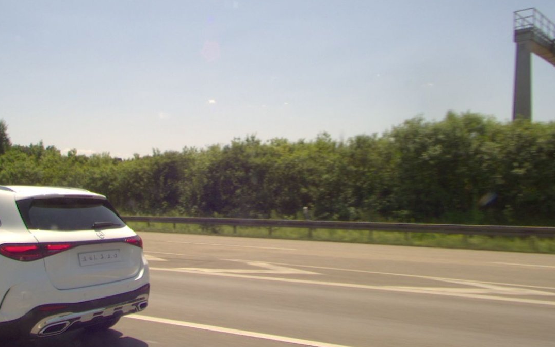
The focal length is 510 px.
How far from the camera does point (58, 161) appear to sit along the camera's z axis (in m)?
48.7

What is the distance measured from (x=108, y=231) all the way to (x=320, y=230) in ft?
61.5

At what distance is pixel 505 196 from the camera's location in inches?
926

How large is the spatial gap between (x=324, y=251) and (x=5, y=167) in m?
43.4

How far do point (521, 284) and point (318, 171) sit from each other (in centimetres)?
1609

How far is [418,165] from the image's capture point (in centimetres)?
2298

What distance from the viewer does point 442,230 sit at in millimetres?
18515

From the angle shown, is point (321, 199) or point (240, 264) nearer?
point (240, 264)

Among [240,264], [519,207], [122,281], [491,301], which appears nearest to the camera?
[122,281]

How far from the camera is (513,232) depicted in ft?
57.0

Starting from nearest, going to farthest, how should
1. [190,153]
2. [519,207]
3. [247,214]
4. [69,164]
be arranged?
[519,207]
[247,214]
[190,153]
[69,164]

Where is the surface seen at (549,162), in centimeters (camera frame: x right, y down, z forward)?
(1009, -36, 2060)

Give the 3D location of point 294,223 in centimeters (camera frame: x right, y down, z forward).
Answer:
(67, 204, 2160)

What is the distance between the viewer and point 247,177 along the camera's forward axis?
93.0 ft

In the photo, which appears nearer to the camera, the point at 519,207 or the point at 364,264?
the point at 364,264

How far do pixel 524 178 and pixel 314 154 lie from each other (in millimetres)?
9874

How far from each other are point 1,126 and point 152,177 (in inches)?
1455

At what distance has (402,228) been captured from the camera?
1926 centimetres

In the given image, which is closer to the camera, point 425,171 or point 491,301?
point 491,301

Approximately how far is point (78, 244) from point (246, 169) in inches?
1100

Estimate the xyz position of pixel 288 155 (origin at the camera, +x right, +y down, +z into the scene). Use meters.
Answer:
(0.54, -0.93, 28.56)

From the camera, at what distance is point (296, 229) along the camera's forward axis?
951 inches

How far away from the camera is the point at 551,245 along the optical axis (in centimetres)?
1840
